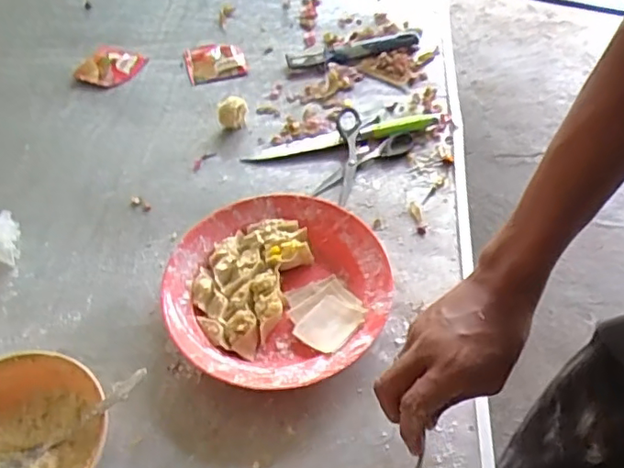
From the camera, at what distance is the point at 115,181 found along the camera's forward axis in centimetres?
65.8

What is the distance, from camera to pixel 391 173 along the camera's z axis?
66.9 cm

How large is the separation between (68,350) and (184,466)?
160 millimetres

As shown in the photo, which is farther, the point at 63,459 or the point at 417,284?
the point at 417,284

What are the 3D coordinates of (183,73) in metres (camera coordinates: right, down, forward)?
(-0.171, -0.214, 0.776)

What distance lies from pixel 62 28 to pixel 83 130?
21.2 centimetres

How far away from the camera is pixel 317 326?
0.536 metres

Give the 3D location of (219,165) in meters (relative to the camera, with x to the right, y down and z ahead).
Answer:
(-0.107, -0.080, 0.676)

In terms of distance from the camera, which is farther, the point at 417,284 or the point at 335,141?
the point at 335,141

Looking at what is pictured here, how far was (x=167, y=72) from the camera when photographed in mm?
780

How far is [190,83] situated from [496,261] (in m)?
0.495

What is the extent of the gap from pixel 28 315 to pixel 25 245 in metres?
0.088

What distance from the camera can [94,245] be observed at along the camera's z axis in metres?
0.608

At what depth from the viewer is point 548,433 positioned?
1.533 feet

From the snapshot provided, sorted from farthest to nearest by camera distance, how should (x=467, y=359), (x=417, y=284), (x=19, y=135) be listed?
1. (x=19, y=135)
2. (x=417, y=284)
3. (x=467, y=359)

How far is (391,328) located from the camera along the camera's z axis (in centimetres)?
54.4

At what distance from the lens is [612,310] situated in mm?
1379

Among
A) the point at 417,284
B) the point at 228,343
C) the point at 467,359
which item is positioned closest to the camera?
the point at 467,359

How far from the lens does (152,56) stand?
31.30 inches

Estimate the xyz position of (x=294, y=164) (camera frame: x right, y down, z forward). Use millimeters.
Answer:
(-21, -81, 676)

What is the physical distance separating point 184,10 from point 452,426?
678mm

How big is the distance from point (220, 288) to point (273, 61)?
373 mm

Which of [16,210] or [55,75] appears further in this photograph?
[55,75]
